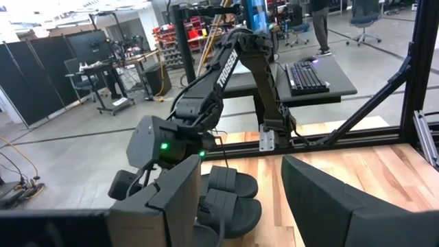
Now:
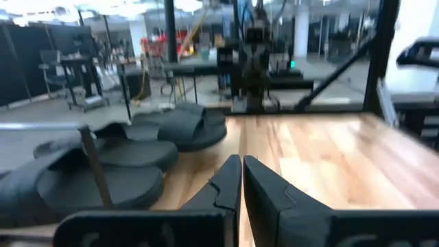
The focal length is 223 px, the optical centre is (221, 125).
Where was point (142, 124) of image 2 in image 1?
hidden
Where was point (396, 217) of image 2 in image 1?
on the gripper
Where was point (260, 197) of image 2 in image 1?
on the gripper
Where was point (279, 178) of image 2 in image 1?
on the gripper
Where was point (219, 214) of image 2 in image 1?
on the gripper
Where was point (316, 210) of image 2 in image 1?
on the gripper
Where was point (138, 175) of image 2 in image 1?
out of view
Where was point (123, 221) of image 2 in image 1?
on the gripper
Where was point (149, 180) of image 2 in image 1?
out of view
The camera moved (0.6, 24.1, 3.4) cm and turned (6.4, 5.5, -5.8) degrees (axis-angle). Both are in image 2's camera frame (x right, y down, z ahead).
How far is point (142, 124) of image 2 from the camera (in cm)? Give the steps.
Match in image 1: hidden, so can't triangulate
Depth ~ 60.2 cm
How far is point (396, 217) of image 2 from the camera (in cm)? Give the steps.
Match in image 1: it moves with the camera, so can't triangulate
Depth ~ 3.5 cm
